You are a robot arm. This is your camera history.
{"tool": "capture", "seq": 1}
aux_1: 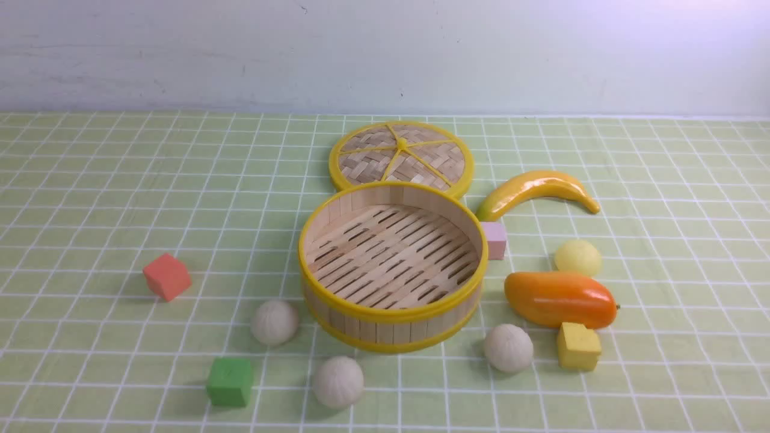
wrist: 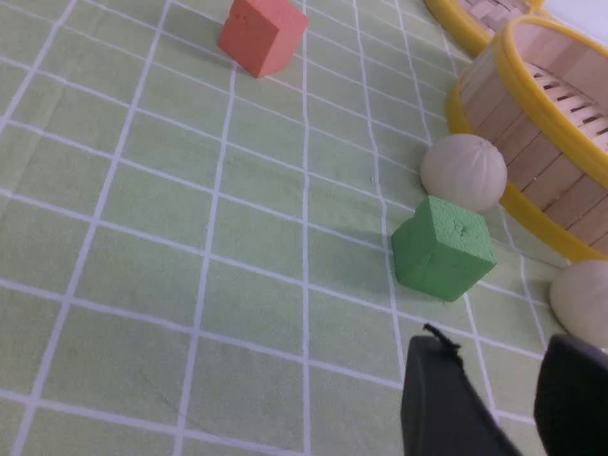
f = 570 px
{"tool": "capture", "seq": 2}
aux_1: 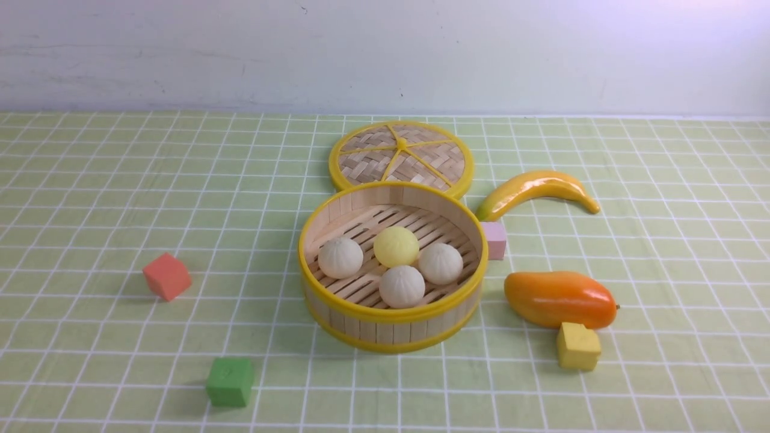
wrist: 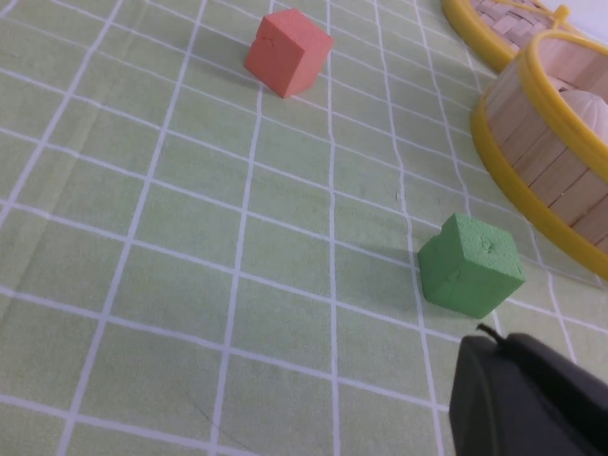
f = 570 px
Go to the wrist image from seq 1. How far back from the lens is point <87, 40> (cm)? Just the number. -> 29.6
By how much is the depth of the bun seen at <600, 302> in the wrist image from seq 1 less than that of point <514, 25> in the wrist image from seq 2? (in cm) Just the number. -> 25.7
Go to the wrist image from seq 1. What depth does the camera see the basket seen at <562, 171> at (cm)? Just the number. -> 36.3
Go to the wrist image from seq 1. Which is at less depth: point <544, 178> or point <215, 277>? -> point <215, 277>
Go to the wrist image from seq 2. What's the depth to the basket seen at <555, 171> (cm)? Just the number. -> 37.3
